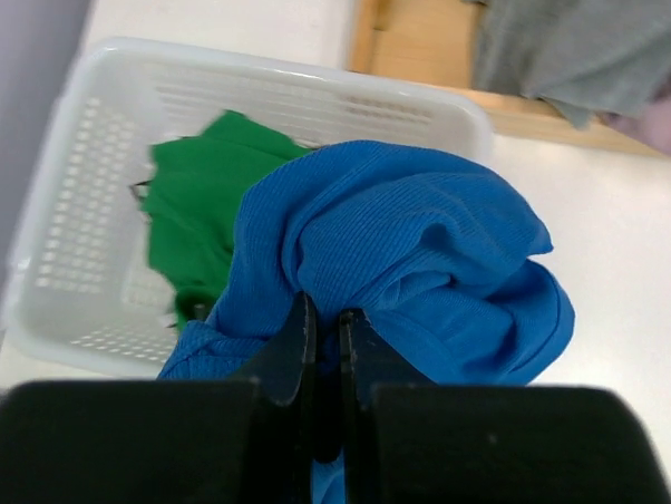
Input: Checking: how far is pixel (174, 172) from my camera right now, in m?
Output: Close to 0.34 metres.
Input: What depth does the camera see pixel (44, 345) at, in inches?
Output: Roughly 13 inches from the viewpoint.
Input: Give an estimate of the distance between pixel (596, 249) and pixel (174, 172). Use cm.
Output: That's roughly 41 centimetres.
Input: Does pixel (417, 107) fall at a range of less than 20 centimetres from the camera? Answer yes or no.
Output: No
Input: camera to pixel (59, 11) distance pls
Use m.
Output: Pixel (59, 11) sits about 0.48 metres away.
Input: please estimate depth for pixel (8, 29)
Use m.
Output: Depth: 0.43 metres.
